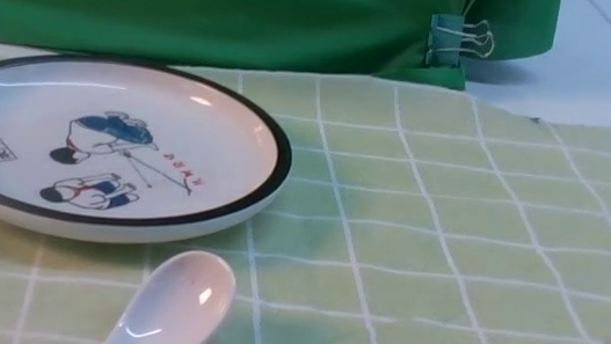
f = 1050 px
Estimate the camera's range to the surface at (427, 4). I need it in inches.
27

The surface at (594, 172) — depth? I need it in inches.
24

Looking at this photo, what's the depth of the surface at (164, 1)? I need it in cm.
66

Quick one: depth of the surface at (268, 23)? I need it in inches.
27

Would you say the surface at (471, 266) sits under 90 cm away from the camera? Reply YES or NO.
YES

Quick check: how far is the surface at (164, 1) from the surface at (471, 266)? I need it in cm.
28

